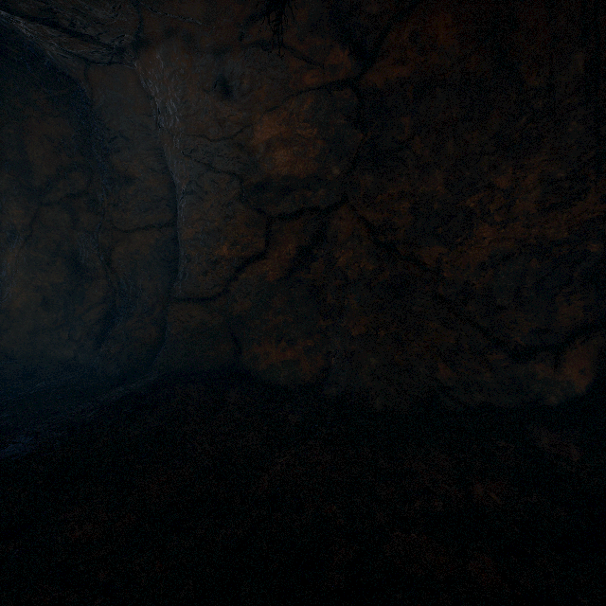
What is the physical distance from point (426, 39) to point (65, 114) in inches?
218

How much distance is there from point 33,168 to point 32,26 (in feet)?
9.47

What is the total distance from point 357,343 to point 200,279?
2.70m

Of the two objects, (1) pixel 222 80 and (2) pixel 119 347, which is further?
(2) pixel 119 347

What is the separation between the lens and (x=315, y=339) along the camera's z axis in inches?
167

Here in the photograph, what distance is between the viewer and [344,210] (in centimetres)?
407

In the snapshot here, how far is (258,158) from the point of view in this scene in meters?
4.49

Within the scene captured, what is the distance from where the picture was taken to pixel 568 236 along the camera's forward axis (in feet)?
12.0

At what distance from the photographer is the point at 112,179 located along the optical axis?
5246 millimetres

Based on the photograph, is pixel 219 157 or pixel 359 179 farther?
pixel 219 157

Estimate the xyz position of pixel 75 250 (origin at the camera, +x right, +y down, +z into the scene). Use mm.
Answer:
(-4436, -1024, 5902)

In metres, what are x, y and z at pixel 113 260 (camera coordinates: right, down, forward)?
(-3.35, -0.74, 5.34)

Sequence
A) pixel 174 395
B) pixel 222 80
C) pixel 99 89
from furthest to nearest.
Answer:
pixel 99 89
pixel 222 80
pixel 174 395

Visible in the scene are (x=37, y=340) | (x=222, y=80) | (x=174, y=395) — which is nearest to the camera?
(x=174, y=395)

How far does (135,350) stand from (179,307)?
95 centimetres

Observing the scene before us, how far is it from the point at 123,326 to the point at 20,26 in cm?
401

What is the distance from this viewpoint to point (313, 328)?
4.31 m

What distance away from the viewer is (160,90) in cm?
441

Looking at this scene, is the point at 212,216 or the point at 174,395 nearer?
the point at 174,395

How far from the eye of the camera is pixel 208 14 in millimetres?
3613

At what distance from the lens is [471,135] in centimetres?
352

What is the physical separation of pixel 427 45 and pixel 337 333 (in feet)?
10.9

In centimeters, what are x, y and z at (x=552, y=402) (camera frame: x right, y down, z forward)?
(278, 111, 338)
